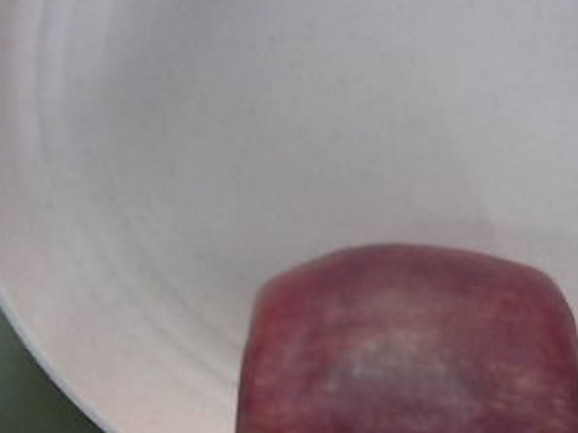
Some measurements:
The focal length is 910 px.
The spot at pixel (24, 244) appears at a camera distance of 20.5 cm.
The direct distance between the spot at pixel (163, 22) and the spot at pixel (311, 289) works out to 7.2 cm.
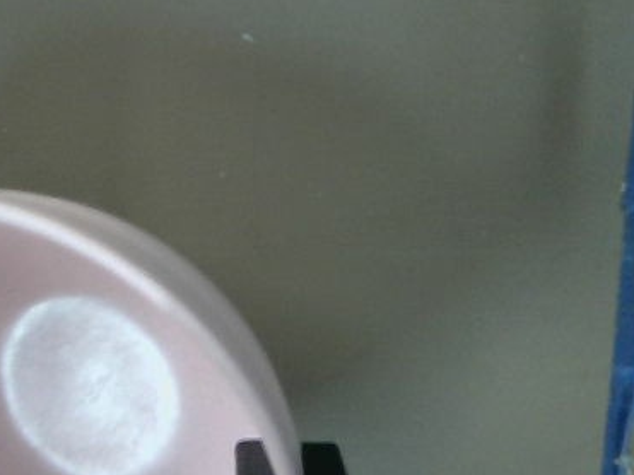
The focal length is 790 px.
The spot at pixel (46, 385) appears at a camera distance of 19.0 cm.
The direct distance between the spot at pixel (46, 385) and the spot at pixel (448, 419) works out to 9.8 cm.
